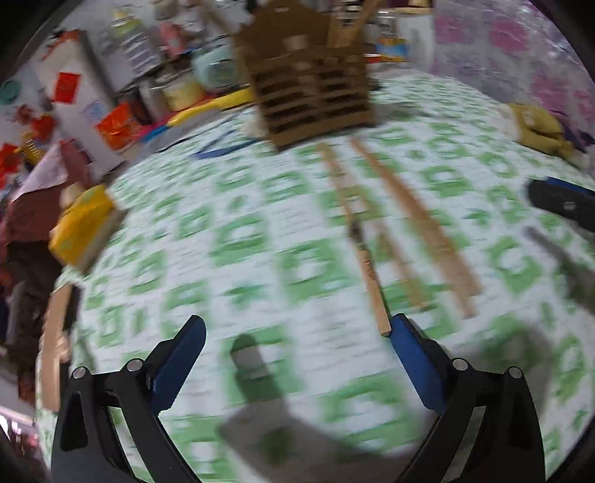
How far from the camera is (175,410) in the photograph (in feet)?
0.332

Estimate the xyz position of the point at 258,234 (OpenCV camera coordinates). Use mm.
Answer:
(-31, -14, 174)

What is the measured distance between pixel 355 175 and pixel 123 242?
0.909 feet

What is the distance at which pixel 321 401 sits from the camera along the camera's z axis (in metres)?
0.096

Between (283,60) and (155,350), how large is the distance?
0.258 metres

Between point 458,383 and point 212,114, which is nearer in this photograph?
point 458,383

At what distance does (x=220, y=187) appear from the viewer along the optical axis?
9.02 inches

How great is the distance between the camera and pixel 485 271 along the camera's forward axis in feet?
0.375

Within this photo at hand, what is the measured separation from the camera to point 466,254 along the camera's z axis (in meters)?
0.125

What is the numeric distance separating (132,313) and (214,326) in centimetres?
9.0

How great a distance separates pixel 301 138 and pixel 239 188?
0.328ft

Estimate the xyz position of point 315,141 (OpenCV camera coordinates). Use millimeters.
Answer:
(20, -133, 249)

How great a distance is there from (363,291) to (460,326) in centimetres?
6.4

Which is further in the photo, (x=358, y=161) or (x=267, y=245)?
(x=358, y=161)

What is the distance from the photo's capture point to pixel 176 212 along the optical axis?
22.2 centimetres

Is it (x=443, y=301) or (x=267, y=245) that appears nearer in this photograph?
(x=443, y=301)

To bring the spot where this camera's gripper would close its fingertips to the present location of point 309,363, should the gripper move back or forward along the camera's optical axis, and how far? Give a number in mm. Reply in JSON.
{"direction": "back", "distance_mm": 20}

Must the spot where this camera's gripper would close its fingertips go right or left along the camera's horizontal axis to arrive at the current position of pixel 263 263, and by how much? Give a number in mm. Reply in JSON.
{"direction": "left", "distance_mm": 24}

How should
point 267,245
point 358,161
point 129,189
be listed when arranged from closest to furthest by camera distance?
1. point 267,245
2. point 358,161
3. point 129,189

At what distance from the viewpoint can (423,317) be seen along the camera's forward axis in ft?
0.361

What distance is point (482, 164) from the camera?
0.557 feet

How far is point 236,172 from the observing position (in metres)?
0.242

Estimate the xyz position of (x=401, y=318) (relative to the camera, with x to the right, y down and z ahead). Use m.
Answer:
(0.050, 0.032, 0.101)

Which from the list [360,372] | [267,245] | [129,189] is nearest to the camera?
[360,372]

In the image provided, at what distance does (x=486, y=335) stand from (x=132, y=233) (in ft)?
1.139

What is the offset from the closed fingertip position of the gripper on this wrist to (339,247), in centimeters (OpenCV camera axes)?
(2.8, -3.9, 2.1)

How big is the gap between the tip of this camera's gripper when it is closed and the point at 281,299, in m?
0.014
